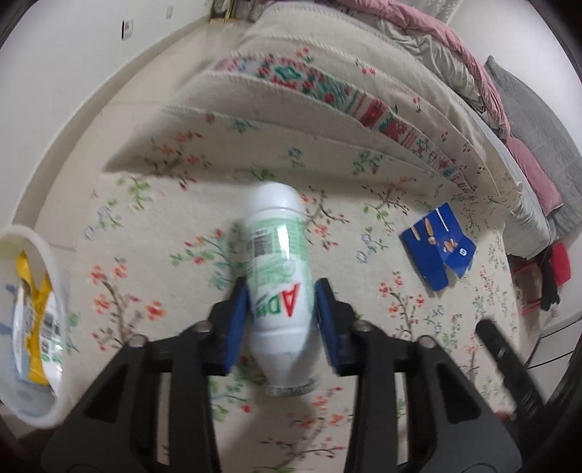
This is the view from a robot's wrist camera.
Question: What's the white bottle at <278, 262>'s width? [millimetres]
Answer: Roughly 32 millimetres.

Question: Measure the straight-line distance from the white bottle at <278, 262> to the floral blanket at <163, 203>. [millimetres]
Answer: Roughly 91 millimetres.

